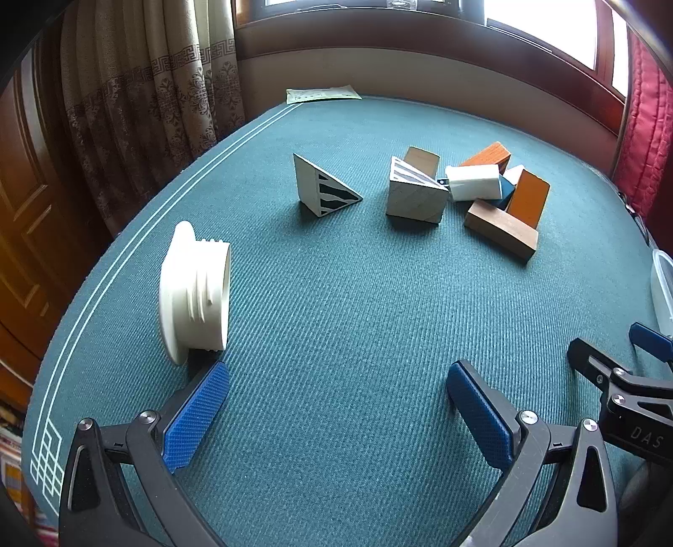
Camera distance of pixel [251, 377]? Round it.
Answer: Approximately 11 cm.
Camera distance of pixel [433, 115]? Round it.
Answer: Approximately 36 cm.
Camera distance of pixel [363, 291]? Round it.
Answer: Approximately 14 cm.
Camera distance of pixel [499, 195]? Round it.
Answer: Approximately 17 cm.
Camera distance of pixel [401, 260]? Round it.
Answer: Approximately 15 cm.
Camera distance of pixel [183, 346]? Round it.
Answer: Approximately 10 cm.
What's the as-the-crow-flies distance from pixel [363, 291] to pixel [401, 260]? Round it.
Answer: Approximately 3 cm.
